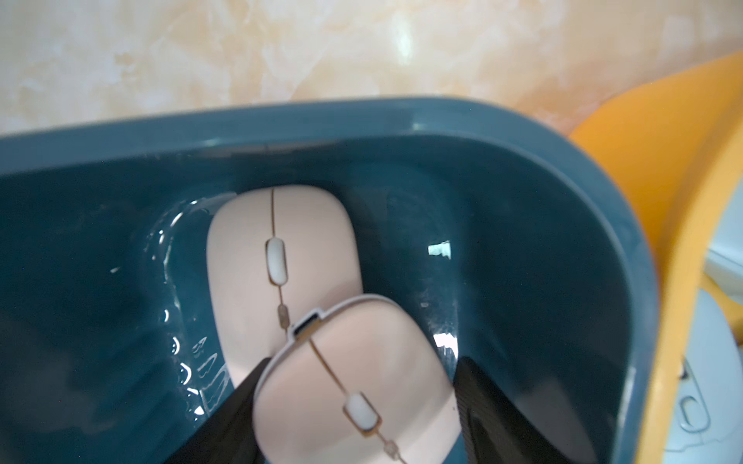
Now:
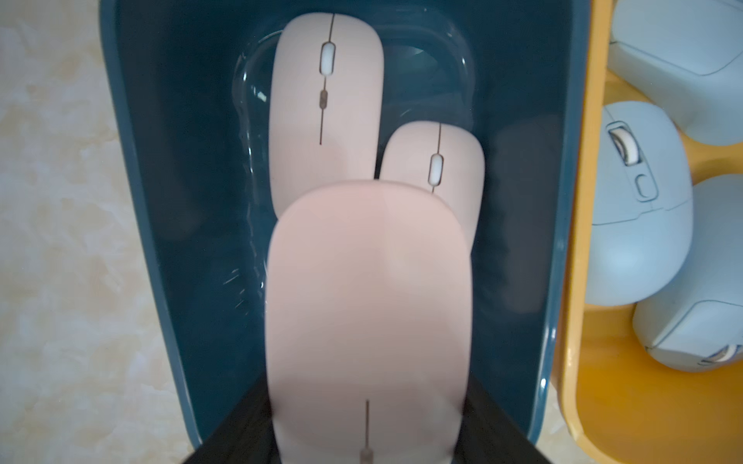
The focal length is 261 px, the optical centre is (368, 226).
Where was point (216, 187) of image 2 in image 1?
[126, 418]
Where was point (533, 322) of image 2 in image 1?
out of view
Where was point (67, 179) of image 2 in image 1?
out of view
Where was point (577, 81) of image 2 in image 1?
[639, 421]
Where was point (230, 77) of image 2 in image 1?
[138, 262]
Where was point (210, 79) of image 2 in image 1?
[102, 286]
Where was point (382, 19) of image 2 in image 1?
[345, 183]
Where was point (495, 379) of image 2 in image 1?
out of view
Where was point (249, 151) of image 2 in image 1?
[177, 337]
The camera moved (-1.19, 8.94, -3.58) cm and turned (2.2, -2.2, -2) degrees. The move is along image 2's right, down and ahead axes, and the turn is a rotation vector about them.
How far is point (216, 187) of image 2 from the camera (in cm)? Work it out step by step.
Match in image 1: (126, 418)
Lens distortion: small, but non-square pixels can throw off triangulation
Depth by eye ≈ 13.7 cm
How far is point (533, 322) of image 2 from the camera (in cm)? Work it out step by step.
Match in image 1: out of view, so can't triangulate
Depth by eye ≈ 11.4 cm
